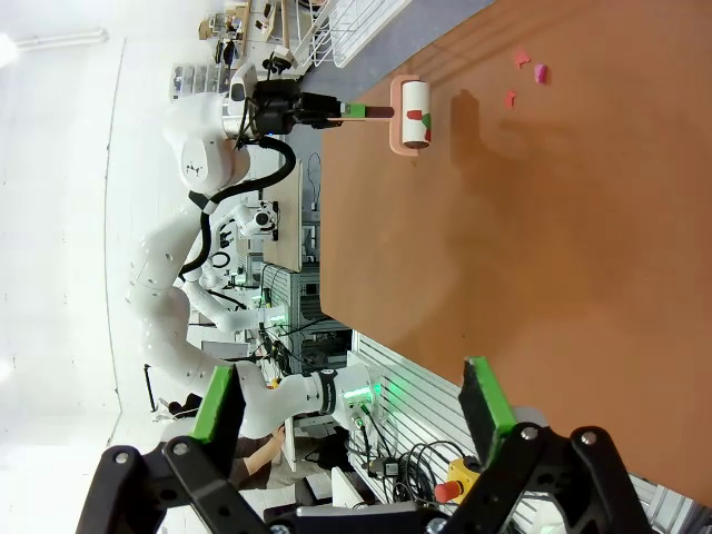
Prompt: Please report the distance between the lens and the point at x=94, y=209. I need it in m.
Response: 3.371

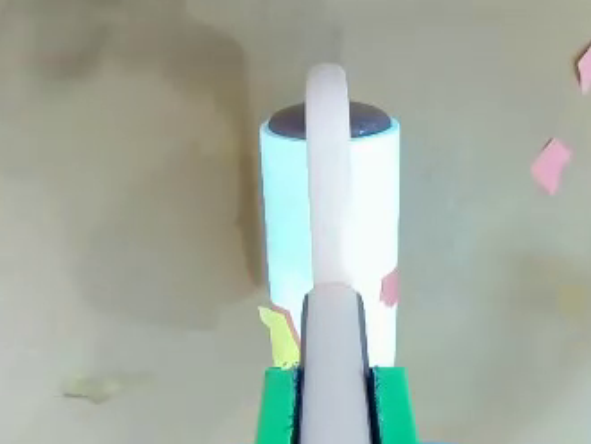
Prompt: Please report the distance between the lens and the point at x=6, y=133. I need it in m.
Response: 0.216

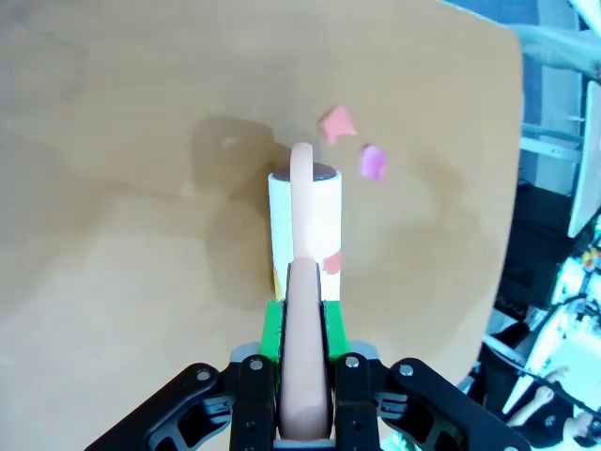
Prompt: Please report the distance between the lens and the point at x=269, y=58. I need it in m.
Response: 0.198

